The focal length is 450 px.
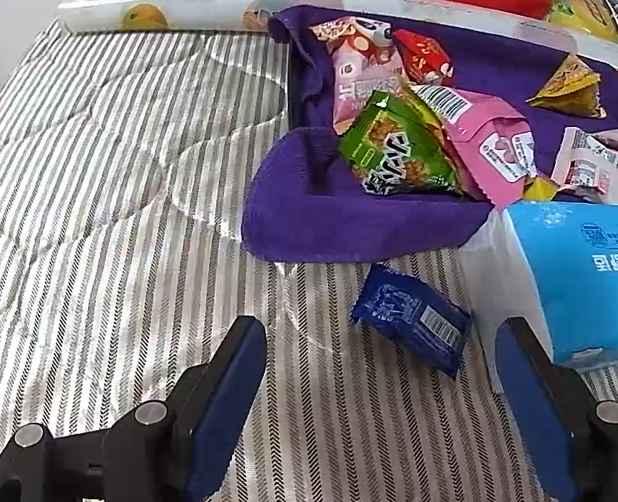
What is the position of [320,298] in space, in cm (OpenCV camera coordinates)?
(0.5, 2.4, 22.8)

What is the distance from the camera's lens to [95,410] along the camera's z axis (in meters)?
0.183

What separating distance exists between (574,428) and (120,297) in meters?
0.207

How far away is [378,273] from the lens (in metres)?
0.228

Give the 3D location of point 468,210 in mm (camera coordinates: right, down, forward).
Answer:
(82, -20, 219)

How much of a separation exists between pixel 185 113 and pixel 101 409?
7.84 inches

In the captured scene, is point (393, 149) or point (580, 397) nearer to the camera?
point (580, 397)

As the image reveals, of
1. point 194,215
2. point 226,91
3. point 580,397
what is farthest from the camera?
point 226,91

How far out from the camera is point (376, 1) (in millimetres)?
329

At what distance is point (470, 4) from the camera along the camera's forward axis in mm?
377

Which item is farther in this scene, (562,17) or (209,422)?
(562,17)

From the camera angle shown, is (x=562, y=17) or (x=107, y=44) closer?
(x=107, y=44)

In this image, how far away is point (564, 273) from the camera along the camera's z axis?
0.177 meters

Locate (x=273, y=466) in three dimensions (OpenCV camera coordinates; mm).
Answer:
(-18, 94, 179)

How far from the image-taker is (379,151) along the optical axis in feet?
0.769

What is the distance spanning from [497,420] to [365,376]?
7.0 centimetres

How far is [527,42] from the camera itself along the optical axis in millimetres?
344

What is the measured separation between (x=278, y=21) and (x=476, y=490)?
13.15 inches

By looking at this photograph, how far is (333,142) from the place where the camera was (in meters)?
0.275

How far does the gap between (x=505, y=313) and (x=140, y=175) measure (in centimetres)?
22.2

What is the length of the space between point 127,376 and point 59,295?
0.198 ft

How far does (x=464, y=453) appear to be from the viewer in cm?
18.6

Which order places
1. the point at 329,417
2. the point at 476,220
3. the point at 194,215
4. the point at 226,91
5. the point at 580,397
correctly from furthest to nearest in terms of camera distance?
1. the point at 226,91
2. the point at 194,215
3. the point at 476,220
4. the point at 329,417
5. the point at 580,397
